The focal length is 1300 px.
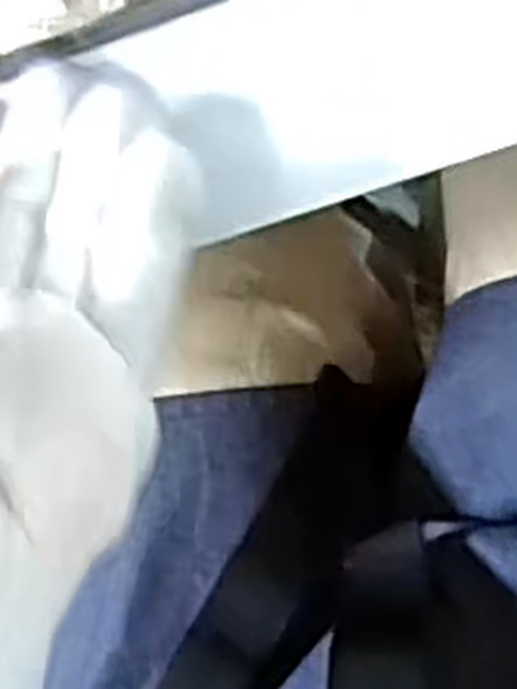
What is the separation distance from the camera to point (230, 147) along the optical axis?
0.353 m

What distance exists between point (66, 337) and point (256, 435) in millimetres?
208

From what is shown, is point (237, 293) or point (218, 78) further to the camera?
point (237, 293)

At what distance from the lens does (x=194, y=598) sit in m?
0.497

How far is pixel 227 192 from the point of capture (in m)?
0.351

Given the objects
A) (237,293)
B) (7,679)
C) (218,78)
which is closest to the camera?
(7,679)

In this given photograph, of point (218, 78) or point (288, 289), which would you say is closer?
point (218, 78)

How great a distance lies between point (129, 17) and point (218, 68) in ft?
0.091

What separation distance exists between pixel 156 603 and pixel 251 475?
0.062m

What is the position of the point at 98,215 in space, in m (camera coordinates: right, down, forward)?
(-0.039, -0.032, 0.323)

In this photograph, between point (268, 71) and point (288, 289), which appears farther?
point (288, 289)

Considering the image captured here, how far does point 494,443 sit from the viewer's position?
1.669ft

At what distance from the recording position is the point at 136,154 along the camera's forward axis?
327 mm

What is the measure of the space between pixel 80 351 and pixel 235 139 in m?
0.083

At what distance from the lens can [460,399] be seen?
1.692 ft

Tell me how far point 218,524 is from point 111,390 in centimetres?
21.0

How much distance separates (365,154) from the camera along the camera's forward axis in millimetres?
351

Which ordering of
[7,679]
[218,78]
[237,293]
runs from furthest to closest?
[237,293], [218,78], [7,679]

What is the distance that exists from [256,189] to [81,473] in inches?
4.03

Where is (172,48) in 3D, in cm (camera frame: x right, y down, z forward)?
(-2.3, -8.0, 36.1)

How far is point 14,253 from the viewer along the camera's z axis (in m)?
0.330

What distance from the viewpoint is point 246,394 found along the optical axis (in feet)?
1.657

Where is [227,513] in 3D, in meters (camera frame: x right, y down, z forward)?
(-0.012, 0.066, 0.502)
